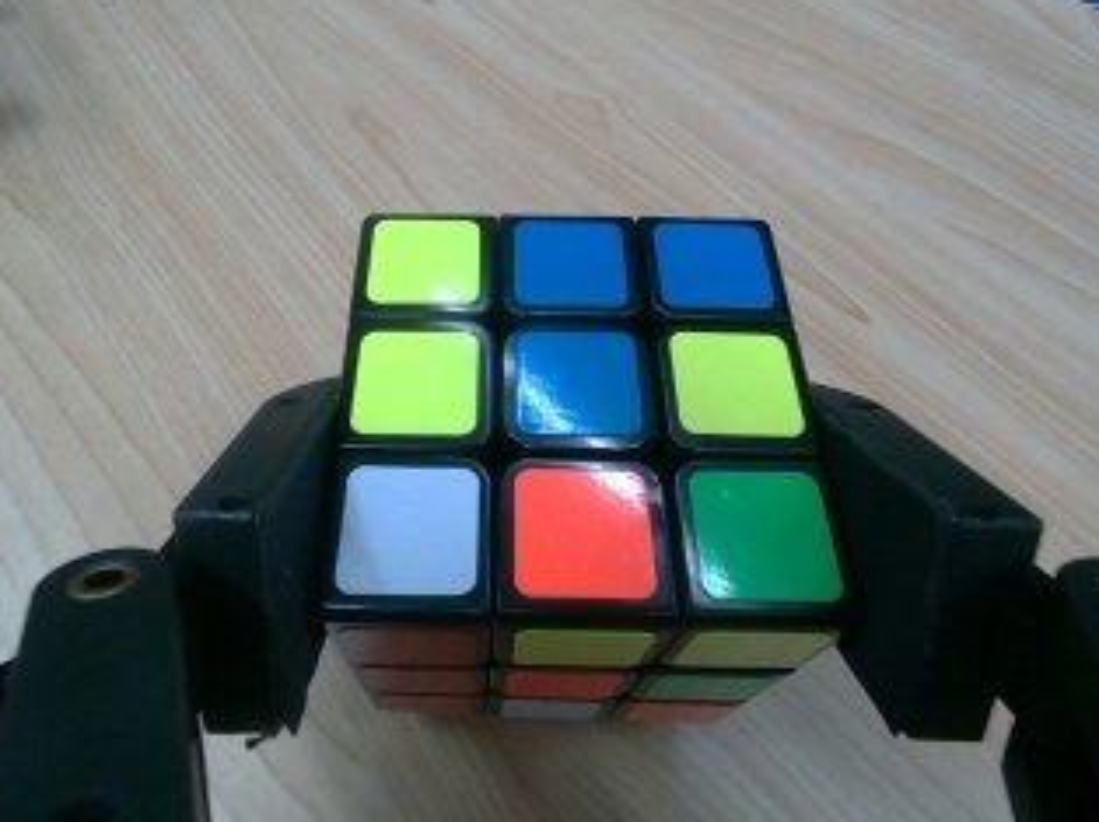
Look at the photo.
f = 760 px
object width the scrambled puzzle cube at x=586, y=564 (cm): 4.8
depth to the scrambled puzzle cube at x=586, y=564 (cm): 7.0
